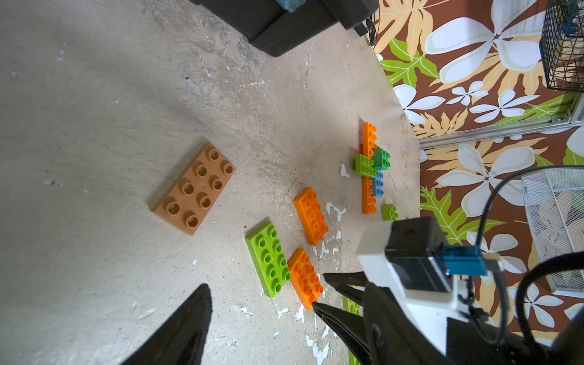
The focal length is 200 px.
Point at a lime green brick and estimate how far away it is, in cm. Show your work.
Location: (264, 245)
Edge pixels: (258, 228), (280, 290)
Apparent size = sqrt((280 - 258)^2 + (290 - 228)^2) = 66 px
Real size: about 6.4 cm
Distance from the camera = focal length * real size / apparent size = 200 * 6.4 / 66 = 19.4 cm
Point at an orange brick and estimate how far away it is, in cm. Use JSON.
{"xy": [305, 280], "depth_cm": 23.9}
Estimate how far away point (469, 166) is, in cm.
73.6
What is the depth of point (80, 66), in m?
0.121
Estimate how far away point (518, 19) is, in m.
0.426
